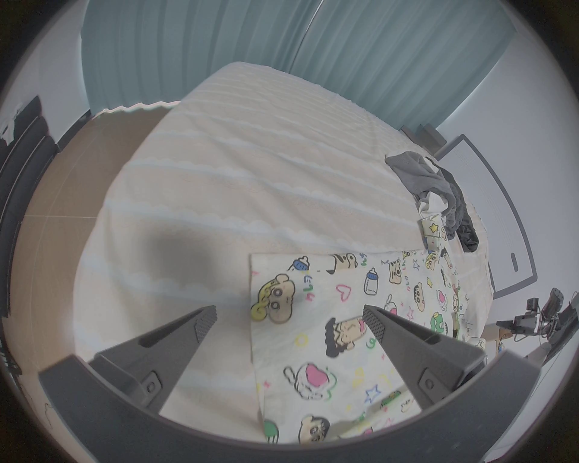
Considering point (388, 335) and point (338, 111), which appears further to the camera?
point (338, 111)

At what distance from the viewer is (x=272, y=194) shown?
204mm

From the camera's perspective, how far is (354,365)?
0.132 meters

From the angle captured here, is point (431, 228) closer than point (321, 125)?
Yes

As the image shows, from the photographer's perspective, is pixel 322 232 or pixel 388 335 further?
pixel 322 232

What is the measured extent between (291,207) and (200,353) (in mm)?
187

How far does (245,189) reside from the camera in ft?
0.635

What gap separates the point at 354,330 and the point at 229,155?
0.286 metres

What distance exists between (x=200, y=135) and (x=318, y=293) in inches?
11.60

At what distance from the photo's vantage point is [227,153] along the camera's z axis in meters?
0.212

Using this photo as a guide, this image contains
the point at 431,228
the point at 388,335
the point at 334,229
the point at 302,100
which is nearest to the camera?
the point at 388,335

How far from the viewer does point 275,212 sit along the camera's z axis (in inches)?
7.56

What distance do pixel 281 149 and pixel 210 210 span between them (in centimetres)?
17.4

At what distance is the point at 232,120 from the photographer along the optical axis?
0.259 m

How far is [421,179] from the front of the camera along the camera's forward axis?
0.383 m

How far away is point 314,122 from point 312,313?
17.49 inches

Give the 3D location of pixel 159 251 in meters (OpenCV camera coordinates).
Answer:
(-0.127, 0.020, 0.127)

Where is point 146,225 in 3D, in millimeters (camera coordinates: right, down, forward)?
(-153, -6, 131)

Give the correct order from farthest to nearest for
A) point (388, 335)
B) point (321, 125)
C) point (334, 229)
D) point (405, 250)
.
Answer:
point (321, 125)
point (405, 250)
point (334, 229)
point (388, 335)

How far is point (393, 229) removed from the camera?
27.3 centimetres

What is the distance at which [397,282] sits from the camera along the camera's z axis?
0.695 ft

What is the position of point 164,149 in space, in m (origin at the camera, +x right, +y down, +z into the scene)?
(-0.188, -0.125, 0.181)

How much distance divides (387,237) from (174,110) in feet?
1.634
